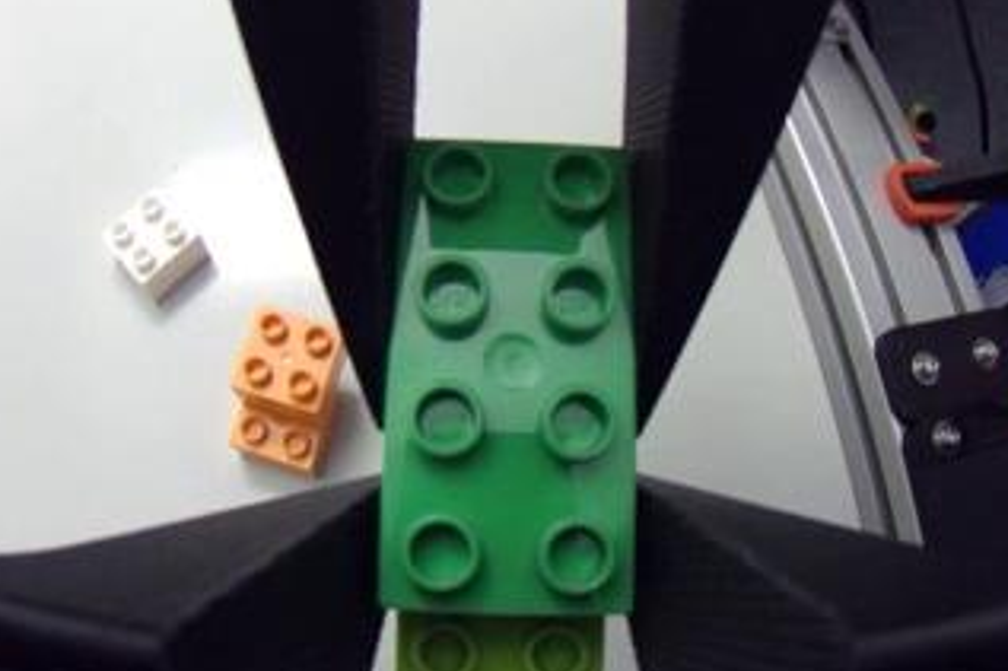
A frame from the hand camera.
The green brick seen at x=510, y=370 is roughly 3 centimeters across.
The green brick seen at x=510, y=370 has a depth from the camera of 9 centimeters.
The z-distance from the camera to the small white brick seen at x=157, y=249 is 26 centimeters.
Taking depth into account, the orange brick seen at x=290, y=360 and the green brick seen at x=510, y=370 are 16 centimeters apart.
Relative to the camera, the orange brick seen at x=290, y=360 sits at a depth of 23 centimeters.
